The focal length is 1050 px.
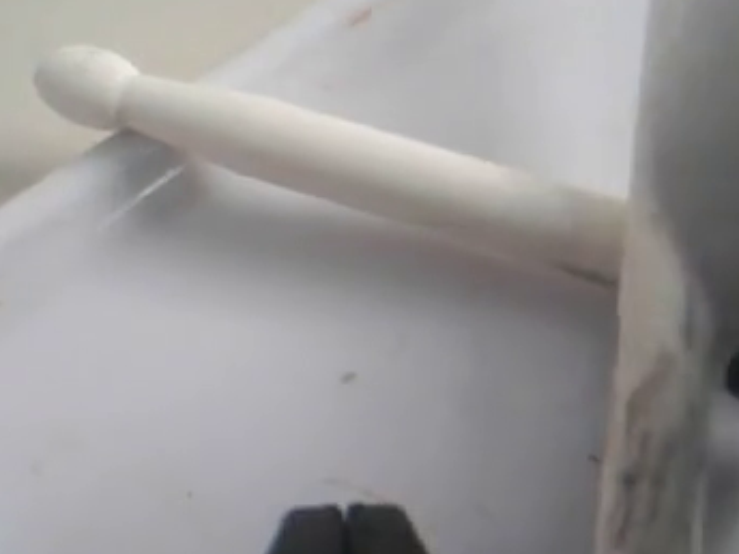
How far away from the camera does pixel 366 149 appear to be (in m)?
0.175

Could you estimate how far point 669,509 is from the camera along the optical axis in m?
0.144

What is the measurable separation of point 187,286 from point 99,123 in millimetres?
34

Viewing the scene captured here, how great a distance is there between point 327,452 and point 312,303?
1.04 inches

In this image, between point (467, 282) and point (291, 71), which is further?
point (291, 71)

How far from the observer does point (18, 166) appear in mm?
197

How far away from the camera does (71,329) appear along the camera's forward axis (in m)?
0.181

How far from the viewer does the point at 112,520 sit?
0.166 meters

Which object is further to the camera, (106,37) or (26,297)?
(106,37)

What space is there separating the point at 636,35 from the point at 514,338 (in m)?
0.066

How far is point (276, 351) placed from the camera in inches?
6.99

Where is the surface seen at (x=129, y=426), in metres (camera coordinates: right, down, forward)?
(-0.040, 0.025, 0.173)

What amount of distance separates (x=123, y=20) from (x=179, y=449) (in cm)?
9.1

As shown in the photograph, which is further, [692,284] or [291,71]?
[291,71]

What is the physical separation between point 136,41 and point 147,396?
0.245 feet

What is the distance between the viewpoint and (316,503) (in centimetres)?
16.7

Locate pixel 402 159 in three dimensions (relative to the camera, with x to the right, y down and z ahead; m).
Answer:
(0.005, -0.019, 0.174)

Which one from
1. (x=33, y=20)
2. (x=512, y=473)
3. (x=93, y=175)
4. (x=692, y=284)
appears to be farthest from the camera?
(x=33, y=20)

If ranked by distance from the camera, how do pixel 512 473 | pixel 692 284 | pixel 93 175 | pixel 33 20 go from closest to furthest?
1. pixel 692 284
2. pixel 512 473
3. pixel 93 175
4. pixel 33 20

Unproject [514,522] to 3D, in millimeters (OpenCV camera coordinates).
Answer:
(22, 38, 164)

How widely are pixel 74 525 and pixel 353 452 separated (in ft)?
0.151

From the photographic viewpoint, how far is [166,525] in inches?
6.53

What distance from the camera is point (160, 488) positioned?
0.168m
